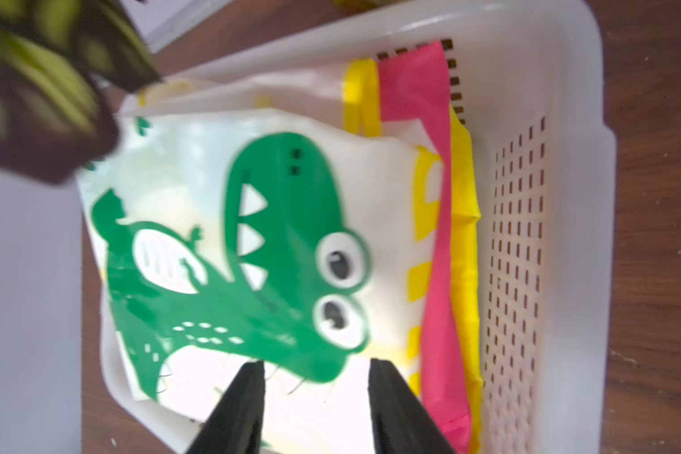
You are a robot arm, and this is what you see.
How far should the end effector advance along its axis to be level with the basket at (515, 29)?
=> 3.0 inches
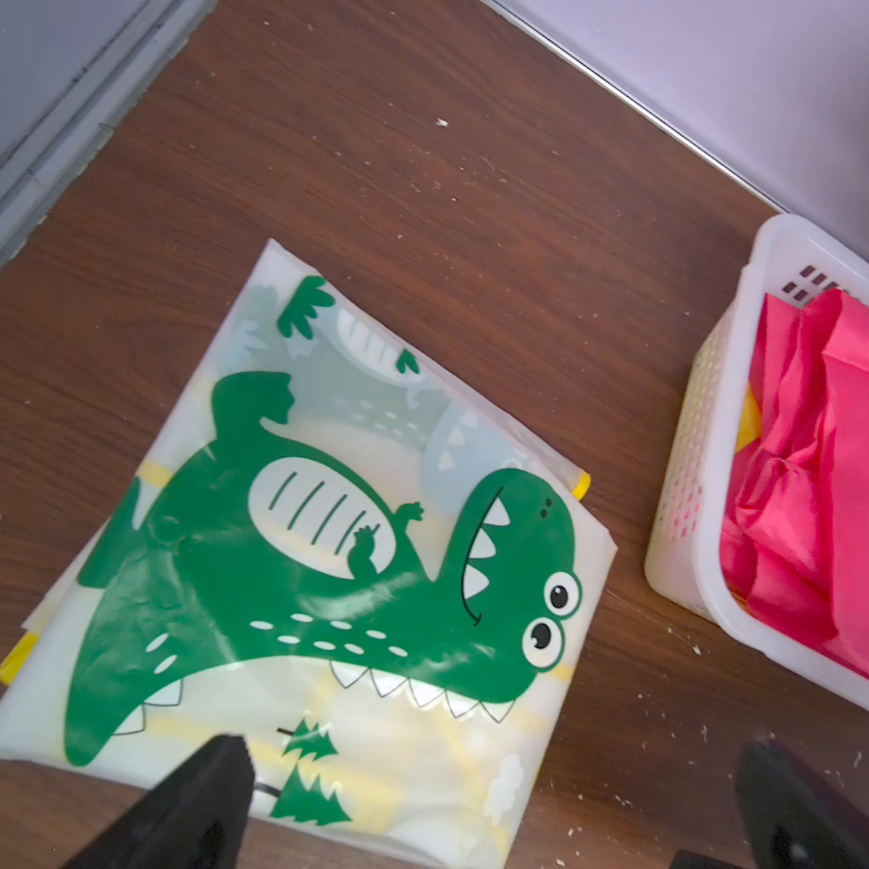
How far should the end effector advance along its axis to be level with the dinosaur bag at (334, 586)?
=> 4.5 inches
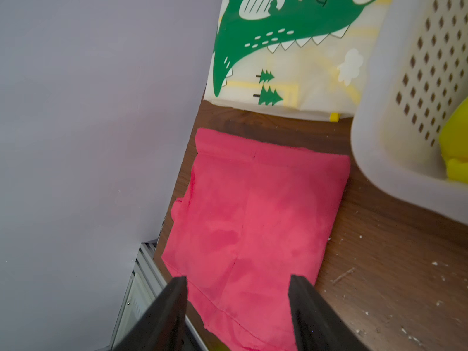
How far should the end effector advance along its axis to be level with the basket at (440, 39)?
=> 3.6 inches
